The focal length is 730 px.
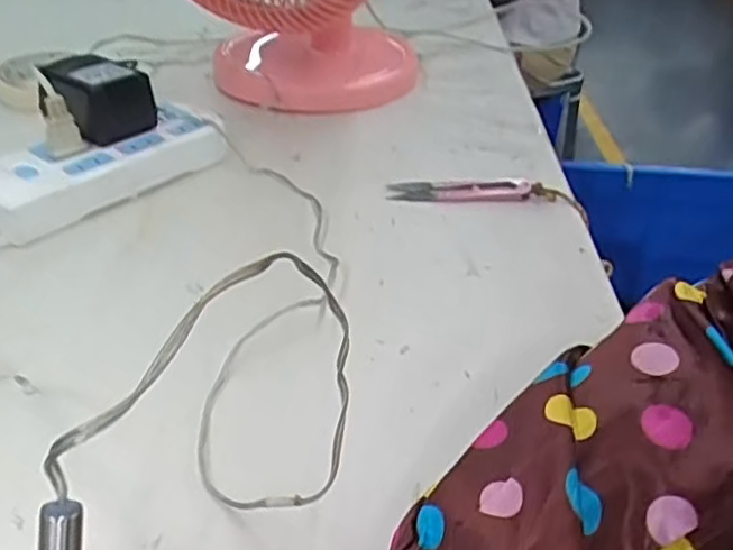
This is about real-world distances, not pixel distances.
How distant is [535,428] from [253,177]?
347 mm

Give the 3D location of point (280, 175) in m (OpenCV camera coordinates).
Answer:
(-0.065, -0.074, 0.548)

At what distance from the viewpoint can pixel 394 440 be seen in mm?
339

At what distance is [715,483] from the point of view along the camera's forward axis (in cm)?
24.5

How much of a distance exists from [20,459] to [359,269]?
21.1cm

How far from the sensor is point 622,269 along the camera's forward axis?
4.132ft

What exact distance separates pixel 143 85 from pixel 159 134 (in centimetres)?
3.6

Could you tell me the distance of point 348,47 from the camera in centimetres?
71.6

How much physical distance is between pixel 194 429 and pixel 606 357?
0.620ft

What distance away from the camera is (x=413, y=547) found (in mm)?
237

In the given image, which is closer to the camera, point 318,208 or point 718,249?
point 318,208

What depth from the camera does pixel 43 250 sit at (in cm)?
45.9

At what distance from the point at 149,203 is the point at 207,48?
0.971 feet

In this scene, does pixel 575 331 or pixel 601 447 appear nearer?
pixel 601 447

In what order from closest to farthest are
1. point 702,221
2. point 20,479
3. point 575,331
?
point 20,479 < point 575,331 < point 702,221

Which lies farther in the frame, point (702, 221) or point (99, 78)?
point (702, 221)

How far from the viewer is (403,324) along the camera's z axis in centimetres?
40.8

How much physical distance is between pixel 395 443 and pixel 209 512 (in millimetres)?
88

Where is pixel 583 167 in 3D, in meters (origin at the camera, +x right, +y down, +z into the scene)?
(0.350, -0.173, 1.169)

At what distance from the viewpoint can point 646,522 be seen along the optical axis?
0.799ft

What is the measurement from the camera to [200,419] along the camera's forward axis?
1.140 feet

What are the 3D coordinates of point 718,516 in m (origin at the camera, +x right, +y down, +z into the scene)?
(0.119, 0.082, 0.243)

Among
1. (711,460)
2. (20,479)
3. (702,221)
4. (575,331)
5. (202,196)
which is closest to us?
(711,460)
